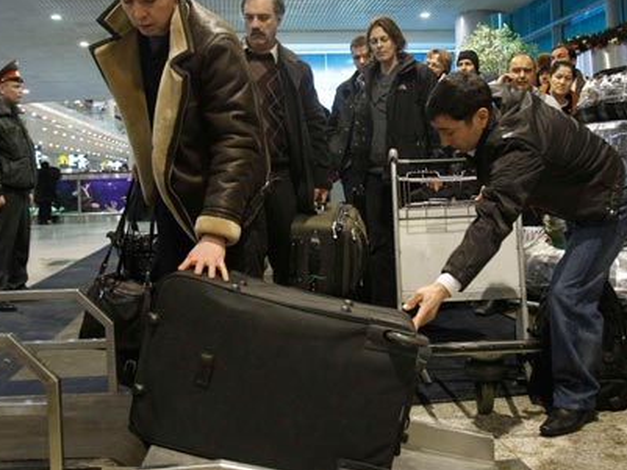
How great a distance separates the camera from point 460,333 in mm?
4526

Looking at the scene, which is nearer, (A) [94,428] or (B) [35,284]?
(A) [94,428]

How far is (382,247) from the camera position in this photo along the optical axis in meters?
4.15

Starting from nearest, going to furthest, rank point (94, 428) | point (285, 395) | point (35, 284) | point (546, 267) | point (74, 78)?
point (285, 395), point (94, 428), point (546, 267), point (35, 284), point (74, 78)

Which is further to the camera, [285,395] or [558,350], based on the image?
[558,350]

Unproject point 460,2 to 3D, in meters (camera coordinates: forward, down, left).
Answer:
(13.60, -4.53, -2.85)

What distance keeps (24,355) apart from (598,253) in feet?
7.58

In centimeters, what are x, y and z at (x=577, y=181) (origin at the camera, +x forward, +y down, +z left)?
(287, -22, -106)

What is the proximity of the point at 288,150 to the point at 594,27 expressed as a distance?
36.8ft

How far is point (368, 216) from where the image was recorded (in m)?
4.28

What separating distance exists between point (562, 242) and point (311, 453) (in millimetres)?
3024

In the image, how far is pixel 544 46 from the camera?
1429 centimetres

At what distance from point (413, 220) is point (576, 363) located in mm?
1031

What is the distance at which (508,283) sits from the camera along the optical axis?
143 inches

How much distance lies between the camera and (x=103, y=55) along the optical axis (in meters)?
1.96

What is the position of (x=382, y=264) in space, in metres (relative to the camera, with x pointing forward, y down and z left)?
(4.16, 0.17, -0.40)

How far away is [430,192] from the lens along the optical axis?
4167mm

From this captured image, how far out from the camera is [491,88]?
2627 millimetres

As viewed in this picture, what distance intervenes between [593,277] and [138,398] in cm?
207

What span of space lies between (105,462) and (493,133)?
66.6 inches

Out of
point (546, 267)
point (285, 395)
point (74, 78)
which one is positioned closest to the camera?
point (285, 395)

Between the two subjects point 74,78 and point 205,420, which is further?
point 74,78

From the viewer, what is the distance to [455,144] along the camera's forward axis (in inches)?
101
